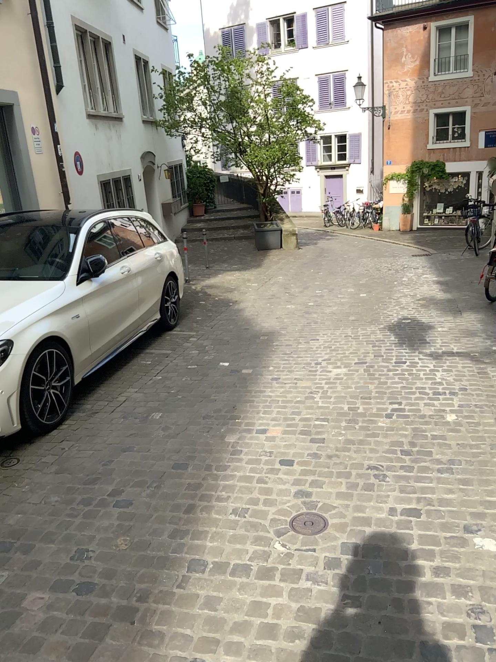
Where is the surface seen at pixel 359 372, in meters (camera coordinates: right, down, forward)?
(0.93, 0.40, 4.55)

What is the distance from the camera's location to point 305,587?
219 centimetres

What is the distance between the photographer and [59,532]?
106 inches

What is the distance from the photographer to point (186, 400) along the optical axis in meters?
4.30

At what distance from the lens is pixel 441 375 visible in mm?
4320

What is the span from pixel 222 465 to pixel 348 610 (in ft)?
4.27

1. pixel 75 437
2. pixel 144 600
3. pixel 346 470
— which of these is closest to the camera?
pixel 144 600

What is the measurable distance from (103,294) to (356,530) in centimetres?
307

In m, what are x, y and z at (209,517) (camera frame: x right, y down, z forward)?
(-0.19, 0.95, 2.71)

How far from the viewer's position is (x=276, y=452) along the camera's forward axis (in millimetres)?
3330

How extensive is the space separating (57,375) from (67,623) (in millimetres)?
2179

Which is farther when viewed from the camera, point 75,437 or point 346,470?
point 75,437

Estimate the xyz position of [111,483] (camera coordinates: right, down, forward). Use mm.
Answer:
(-768, 903, 3109)

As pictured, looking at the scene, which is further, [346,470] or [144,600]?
[346,470]

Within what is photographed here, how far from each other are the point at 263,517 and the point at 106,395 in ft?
7.45

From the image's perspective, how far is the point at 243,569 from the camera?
233 cm

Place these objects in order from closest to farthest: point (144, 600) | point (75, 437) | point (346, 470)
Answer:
1. point (144, 600)
2. point (346, 470)
3. point (75, 437)

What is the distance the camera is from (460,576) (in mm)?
2188

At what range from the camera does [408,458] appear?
3.12 meters

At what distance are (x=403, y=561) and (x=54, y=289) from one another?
3.37 metres

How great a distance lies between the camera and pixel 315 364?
4.85m

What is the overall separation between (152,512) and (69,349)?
182cm
